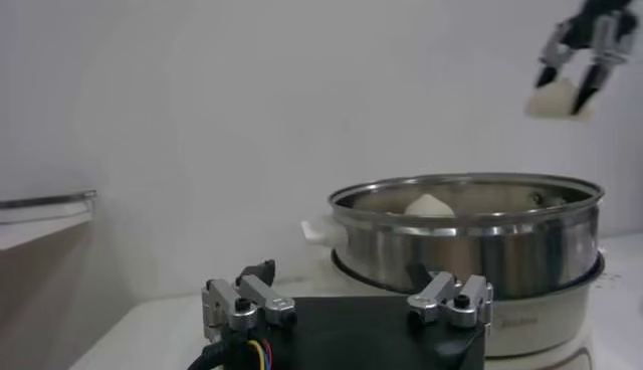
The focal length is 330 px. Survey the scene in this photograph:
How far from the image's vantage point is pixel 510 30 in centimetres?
67.4

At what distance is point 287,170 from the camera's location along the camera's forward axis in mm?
690

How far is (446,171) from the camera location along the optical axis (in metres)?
0.710

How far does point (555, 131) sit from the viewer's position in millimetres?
712

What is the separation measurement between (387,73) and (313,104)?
16.1cm

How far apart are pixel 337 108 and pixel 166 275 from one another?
50.8 cm

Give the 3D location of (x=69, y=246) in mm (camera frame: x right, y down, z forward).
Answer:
(-524, 117, 684)

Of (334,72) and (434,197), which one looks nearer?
(434,197)

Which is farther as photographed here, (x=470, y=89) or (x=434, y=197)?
(x=470, y=89)

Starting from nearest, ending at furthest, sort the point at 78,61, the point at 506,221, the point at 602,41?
the point at 506,221 → the point at 602,41 → the point at 78,61

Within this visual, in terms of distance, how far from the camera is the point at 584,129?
2.354 feet

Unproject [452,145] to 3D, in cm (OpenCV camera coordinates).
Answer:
(27.8, -9.6, 70.3)

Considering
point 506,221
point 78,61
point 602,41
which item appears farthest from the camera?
point 78,61

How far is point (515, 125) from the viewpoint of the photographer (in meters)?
0.704

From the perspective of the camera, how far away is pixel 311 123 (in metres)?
0.679

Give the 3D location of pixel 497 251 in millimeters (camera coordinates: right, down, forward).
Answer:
(141, 49, 265)

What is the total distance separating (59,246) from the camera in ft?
2.236

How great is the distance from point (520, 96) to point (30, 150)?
3.301ft

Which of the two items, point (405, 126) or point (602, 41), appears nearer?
point (602, 41)

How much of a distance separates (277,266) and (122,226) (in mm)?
335

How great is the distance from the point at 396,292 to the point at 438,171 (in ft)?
1.543

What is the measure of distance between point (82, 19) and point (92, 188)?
323 mm

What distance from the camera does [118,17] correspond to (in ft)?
2.051
